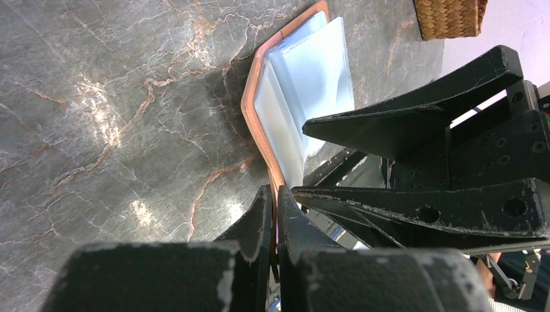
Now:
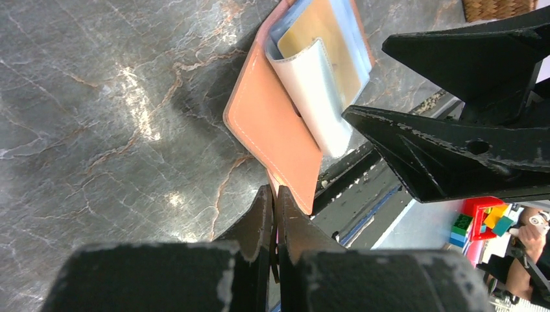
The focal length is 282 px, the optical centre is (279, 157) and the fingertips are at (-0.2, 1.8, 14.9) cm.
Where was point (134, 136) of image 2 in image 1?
[104, 153]
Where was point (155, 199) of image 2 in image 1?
[127, 217]
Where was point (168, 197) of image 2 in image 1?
[141, 215]
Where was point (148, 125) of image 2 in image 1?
[119, 141]
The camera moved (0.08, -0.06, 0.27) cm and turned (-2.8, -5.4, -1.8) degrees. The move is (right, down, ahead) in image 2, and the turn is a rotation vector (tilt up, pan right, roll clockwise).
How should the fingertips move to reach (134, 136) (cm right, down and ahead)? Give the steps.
In image 1: (104, 153)
Lens distortion: small
Without the rotation = (104, 153) rotated by (2.8, 5.4, 1.8) degrees = (139, 135)
Disparity in x = 139 − 134 = 5 px, too small to triangulate
Estimated depth ≈ 13.2 cm
Right of the camera = (x − centre x) × depth / focal length = (134 − 279) × 13.2 / 282 = -6.8 cm
Down from the camera = (y − centre y) × depth / focal length = (136 − 157) × 13.2 / 282 = -1.0 cm
Offset = (right, down, depth) − fingertips = (-6.8, -1.0, 13.2) − (-0.2, 1.8, 14.9) = (-6.6, -2.8, -1.7) cm
Would closing now pinch that exact spot? no
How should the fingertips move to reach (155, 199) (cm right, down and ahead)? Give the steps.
In image 1: (127, 217)
Lens distortion: small
Without the rotation = (127, 217) rotated by (2.8, 5.4, 1.8) degrees = (159, 196)
Disparity in x = 159 − 155 = 4 px, too small to triangulate
Estimated depth ≈ 14.5 cm
Right of the camera = (x − centre x) × depth / focal length = (155 − 279) × 14.5 / 282 = -6.4 cm
Down from the camera = (y − centre y) × depth / focal length = (199 − 157) × 14.5 / 282 = 2.2 cm
Offset = (right, down, depth) − fingertips = (-6.4, 2.2, 14.5) − (-0.2, 1.8, 14.9) = (-6.2, 0.4, -0.4) cm
Would closing now pinch that exact spot? no
